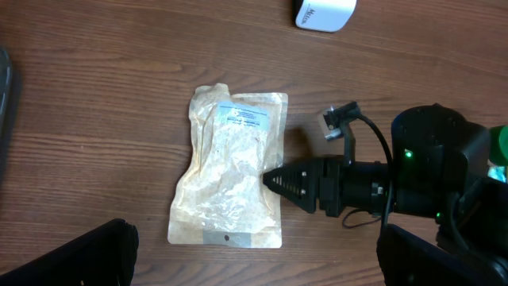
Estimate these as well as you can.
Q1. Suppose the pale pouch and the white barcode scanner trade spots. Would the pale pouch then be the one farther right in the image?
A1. Yes

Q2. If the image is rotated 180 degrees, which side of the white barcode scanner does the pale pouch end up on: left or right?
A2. Right

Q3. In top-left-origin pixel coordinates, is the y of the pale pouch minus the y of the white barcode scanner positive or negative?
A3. Positive

